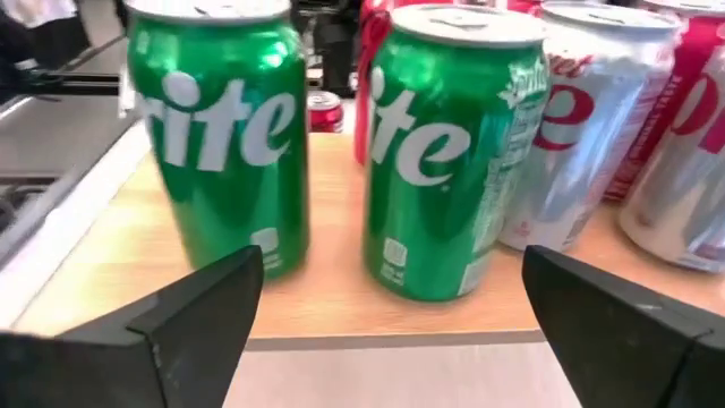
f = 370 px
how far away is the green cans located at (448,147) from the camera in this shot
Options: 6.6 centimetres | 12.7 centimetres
12.7 centimetres
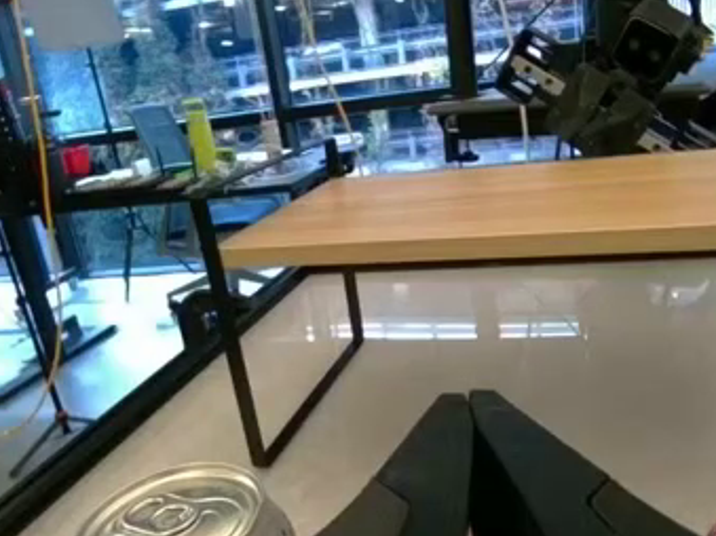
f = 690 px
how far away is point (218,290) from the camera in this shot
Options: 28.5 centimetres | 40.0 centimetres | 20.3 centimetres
40.0 centimetres
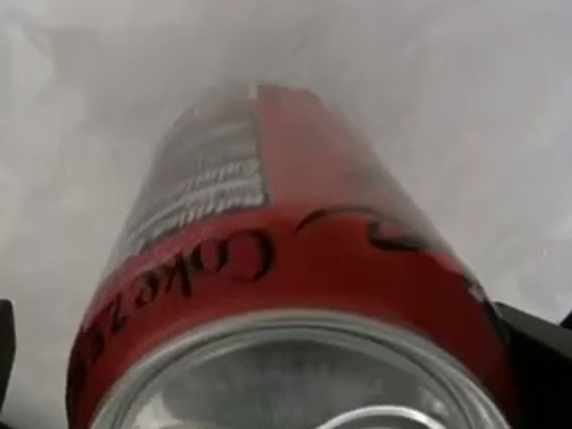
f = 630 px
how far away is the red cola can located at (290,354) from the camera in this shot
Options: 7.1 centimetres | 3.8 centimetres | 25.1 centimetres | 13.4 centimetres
7.1 centimetres
